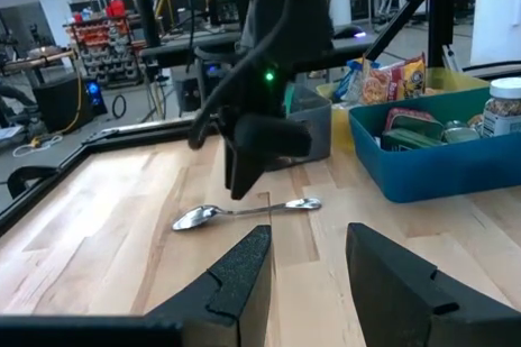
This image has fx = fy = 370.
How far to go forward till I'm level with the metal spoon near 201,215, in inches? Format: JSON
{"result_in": 12.0}
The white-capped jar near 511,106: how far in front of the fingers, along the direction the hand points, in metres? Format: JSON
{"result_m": 0.305}
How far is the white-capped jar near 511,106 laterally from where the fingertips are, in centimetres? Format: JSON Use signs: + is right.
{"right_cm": 24.9}
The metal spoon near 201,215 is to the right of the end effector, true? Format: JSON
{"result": false}
